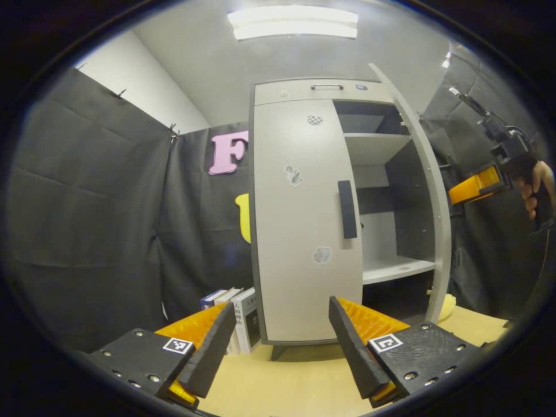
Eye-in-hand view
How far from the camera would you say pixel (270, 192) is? Depth: 496 millimetres.
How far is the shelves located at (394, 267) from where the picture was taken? That's 523 millimetres.
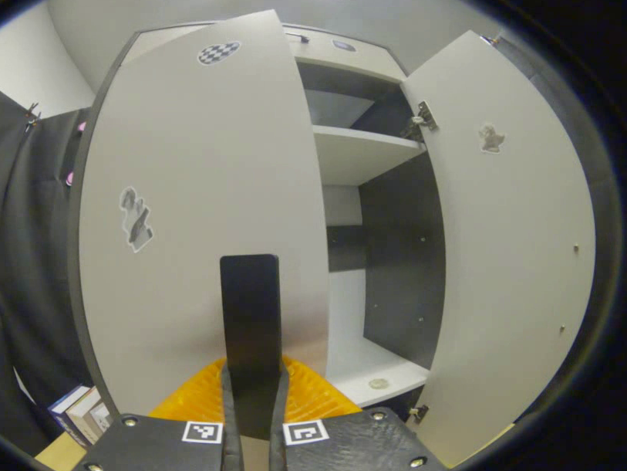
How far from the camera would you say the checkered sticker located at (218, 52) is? Depth: 213 millimetres.
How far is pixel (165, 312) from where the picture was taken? That's 168 millimetres.
